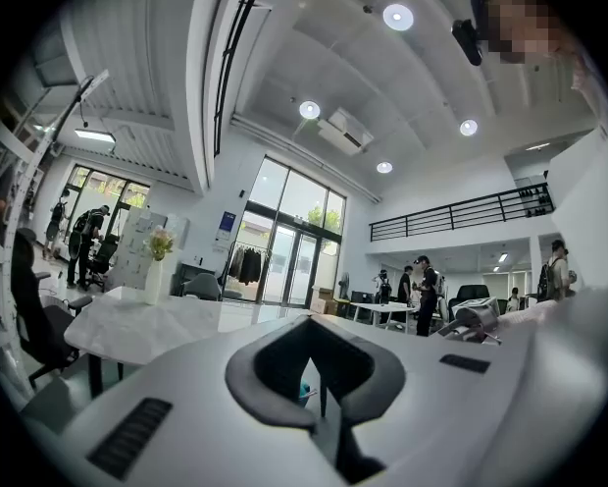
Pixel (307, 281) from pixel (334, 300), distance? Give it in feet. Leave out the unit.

3.4

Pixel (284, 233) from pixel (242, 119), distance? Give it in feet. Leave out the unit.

11.5

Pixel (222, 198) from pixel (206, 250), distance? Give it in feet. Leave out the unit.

4.3

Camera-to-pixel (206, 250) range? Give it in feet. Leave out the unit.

9.9

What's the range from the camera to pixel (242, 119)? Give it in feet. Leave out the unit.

10.6

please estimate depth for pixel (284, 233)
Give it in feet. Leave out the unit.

14.4

